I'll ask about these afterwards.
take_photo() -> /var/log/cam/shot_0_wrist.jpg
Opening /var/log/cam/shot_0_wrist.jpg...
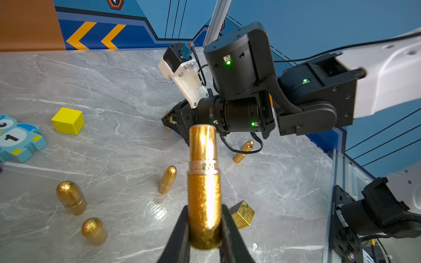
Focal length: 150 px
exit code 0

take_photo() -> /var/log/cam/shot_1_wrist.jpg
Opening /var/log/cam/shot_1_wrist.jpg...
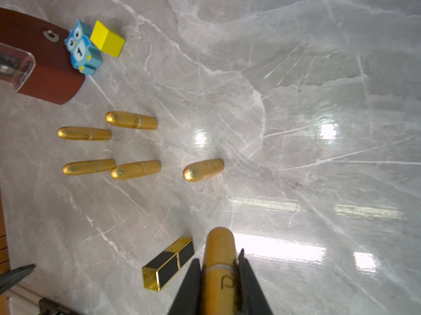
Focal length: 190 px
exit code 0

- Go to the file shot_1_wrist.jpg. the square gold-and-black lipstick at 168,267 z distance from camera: 0.22m
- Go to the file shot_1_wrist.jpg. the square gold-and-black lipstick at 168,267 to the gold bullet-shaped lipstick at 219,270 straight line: 0.17m
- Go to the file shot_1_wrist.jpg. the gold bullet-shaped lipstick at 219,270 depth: 0.08m
